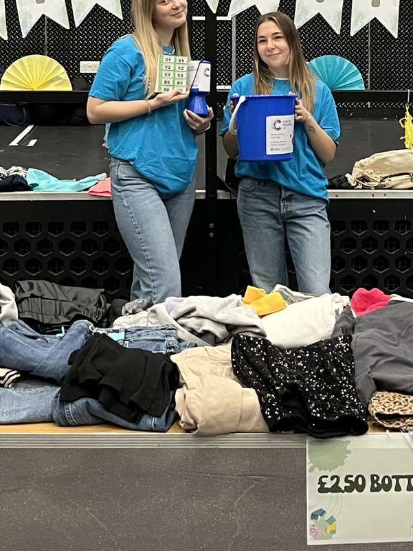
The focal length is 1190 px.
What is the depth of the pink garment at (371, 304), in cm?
352.1
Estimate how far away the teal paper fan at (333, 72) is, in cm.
539.8
